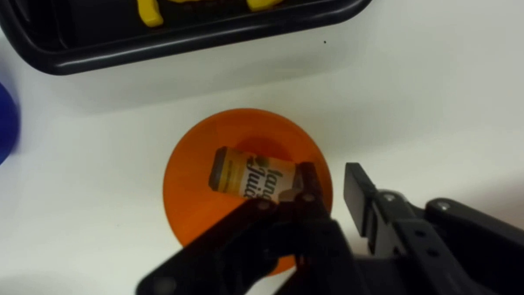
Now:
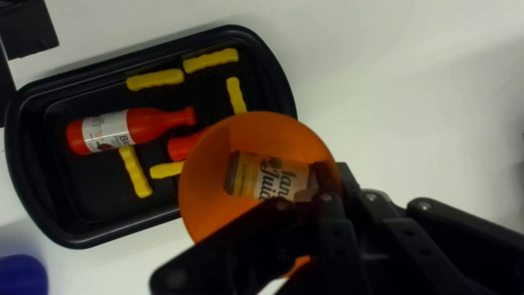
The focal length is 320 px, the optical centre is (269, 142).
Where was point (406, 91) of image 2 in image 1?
out of view
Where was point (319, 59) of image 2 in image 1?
out of view
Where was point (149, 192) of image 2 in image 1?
[158, 19]
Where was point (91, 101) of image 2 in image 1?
out of view
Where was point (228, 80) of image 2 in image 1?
out of view
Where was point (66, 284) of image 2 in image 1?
[40, 133]
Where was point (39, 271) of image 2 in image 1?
[9, 108]
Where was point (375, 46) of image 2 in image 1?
out of view
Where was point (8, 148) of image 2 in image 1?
out of view
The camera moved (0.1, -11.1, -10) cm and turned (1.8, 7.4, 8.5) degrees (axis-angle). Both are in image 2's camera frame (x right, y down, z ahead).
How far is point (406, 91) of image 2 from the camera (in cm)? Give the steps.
Match in image 1: out of view, so can't triangulate
Estimated depth ≈ 32.8 cm
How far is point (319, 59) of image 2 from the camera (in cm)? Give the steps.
Match in image 1: out of view, so can't triangulate
Estimated depth ≈ 32.0 cm
